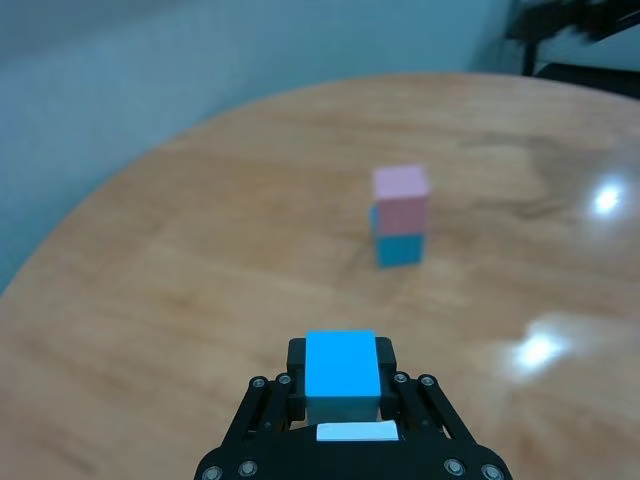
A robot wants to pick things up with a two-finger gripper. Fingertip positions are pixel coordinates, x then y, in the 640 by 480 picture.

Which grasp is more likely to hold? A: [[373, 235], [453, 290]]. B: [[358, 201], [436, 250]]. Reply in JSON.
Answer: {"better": "B", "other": "finger_hits_object"}

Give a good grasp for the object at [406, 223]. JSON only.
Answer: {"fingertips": [[357, 222], [440, 216]]}

